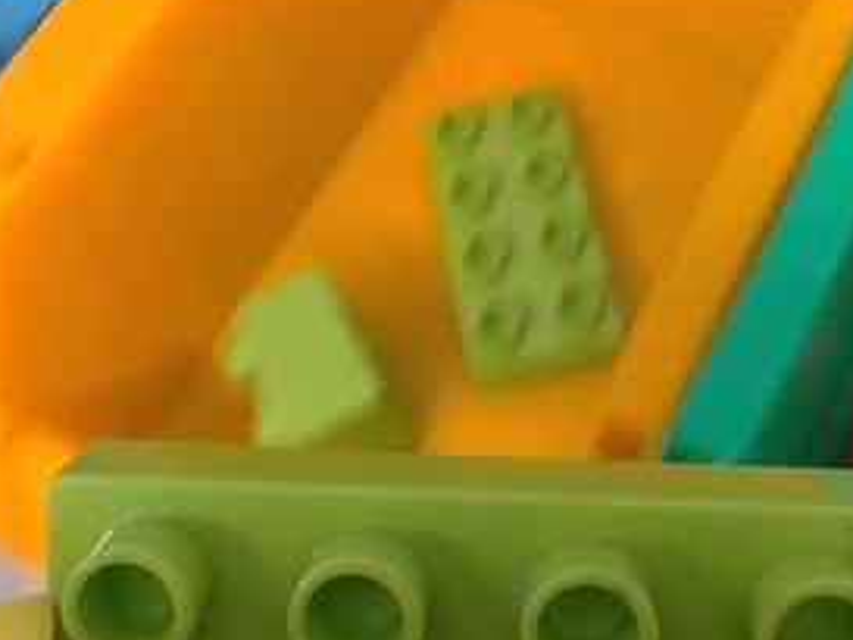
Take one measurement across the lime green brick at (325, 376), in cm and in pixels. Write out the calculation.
Actual size ≈ 2.4 cm
Edges: (253, 418), (367, 352)
Size in pixels = √((367 - 253)² + (418 - 352)²) = 132 px
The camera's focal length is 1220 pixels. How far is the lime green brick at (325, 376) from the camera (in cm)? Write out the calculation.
Depth = focal length · actual size / size in pixels = 1220 · 2.4 / 132 = 22.2 cm
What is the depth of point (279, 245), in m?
0.273
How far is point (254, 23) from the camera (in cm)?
23.8
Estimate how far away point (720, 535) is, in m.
0.084
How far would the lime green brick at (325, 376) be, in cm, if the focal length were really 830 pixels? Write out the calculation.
Depth = focal length · actual size / size in pixels = 830 · 2.4 / 132 = 15.1 cm
